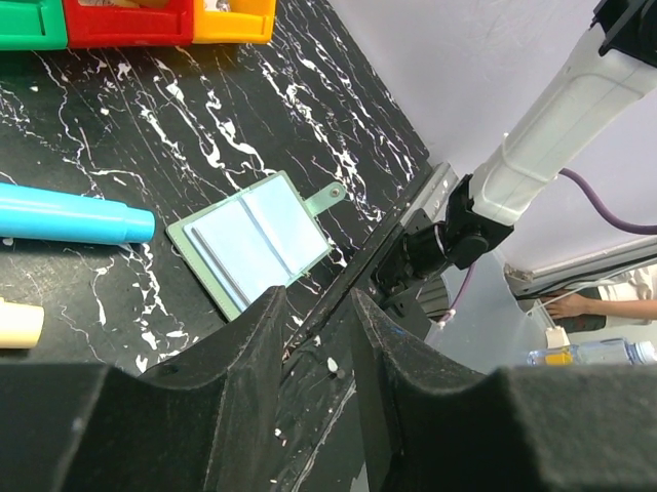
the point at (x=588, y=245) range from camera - 72.1 centimetres.
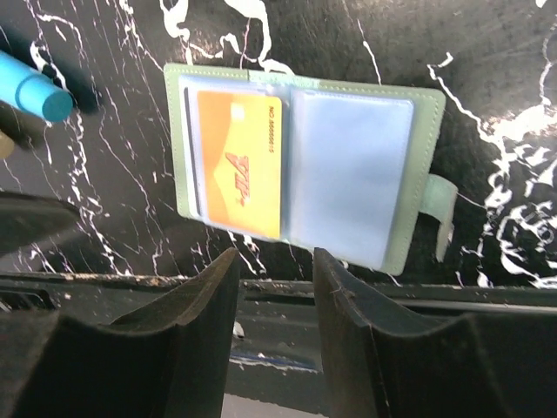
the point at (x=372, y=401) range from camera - 6.4 centimetres.
